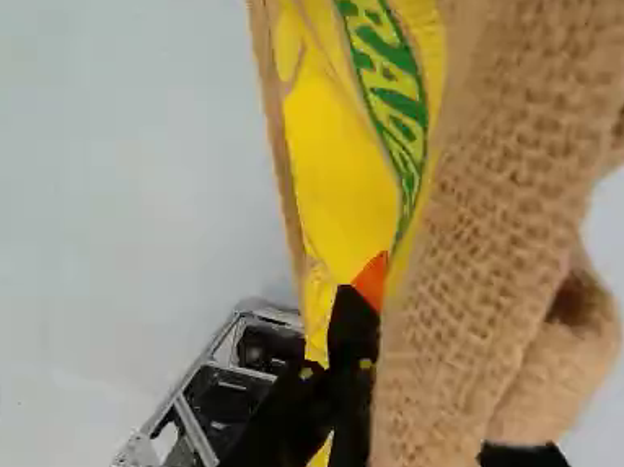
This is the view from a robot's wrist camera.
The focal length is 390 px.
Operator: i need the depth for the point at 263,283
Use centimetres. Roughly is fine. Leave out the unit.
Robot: 114
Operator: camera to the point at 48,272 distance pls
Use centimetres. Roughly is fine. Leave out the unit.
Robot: 125
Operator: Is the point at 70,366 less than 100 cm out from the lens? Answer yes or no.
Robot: No.
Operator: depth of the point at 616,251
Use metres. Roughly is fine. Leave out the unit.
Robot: 0.92
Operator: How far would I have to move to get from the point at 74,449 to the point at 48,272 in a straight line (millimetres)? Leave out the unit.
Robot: 597
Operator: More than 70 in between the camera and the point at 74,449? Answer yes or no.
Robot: No.
